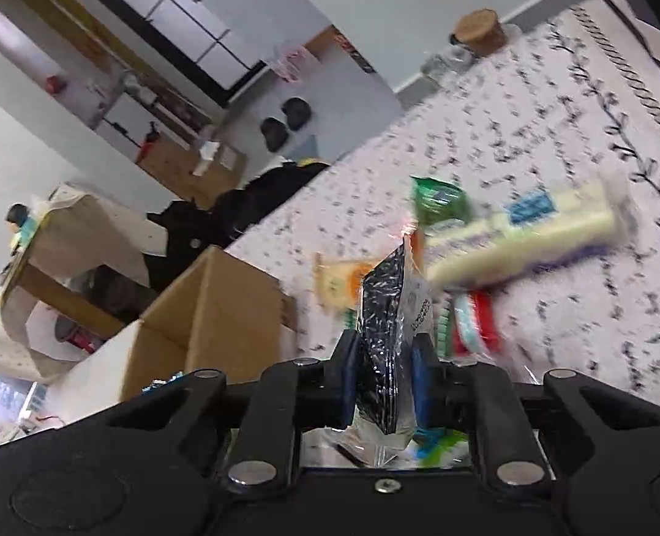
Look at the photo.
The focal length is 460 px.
Looking at point (457, 396) and point (332, 256), what sits nearer the lens is point (457, 396).
Comparing point (422, 48) with point (255, 320), the nearer to the camera is point (255, 320).
In the real scene, point (239, 25) and point (255, 320) are separated by 244.2 centimeters, point to point.
The camera sees point (473, 87) at a depth of 37.8 centimeters.
The photo places point (239, 25) at a depth of 231.7 centimeters.
Point (321, 208) has a depth from the camera of 47.4 centimeters.
